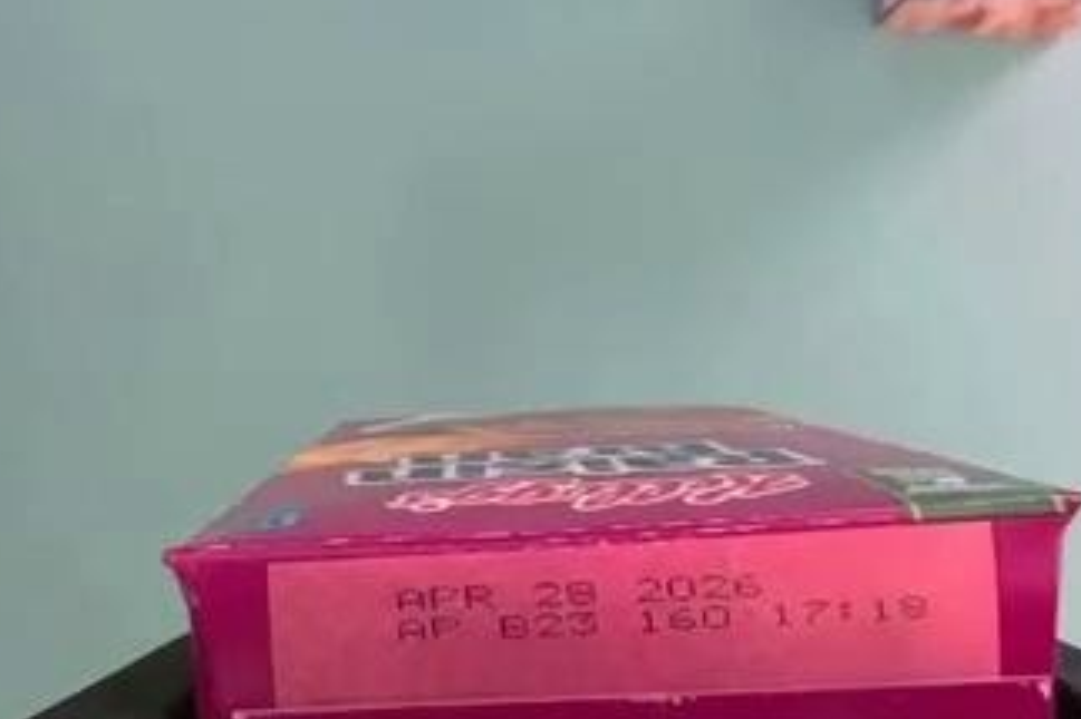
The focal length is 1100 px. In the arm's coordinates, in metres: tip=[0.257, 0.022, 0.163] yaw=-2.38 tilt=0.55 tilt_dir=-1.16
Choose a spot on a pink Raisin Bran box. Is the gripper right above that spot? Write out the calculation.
Pink Raisin Bran box: at (627, 647)
Going straight down, the gripper lands at: (639, 680)
Error right in the image ≈ -0.008 m
Error up in the image ≈ 0.003 m
Image right, in the arm's axes = (cos(yaw), sin(yaw)) = (cos(-2.38), sin(-2.38)) = (-0.724, -0.690)
Image up, in the arm's axes = (-sin(yaw), cos(yaw)) = (0.690, -0.724)
Move = error right × image right + error up × image up = -0.008 × (-0.724, -0.690) + 0.003 × (0.690, -0.724) = (0.008, 0.003) m
Goal = tip + move = (0.257, 0.022) + (0.008, 0.003) = (0.265, 0.025) m
Distance to move = √(0.008² + 0.003²) = 0.009 m
Lined up (within 0.02 m)? 0.009 < 0.02, so yes
